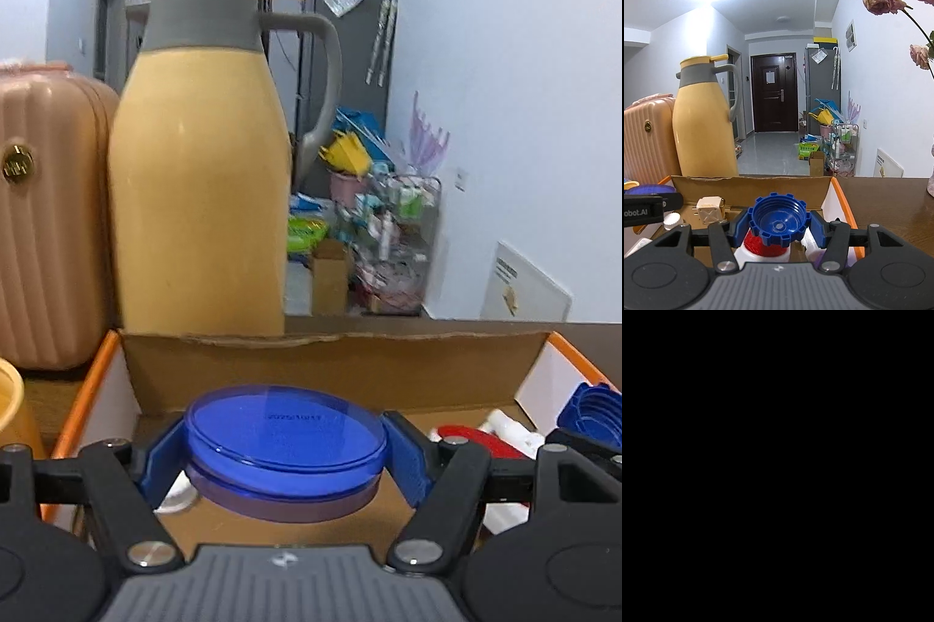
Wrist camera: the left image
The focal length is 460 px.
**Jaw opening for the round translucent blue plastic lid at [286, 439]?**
About 5.7cm, judging by the image.

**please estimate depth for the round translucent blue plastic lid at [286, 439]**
Looks like 13.0cm.

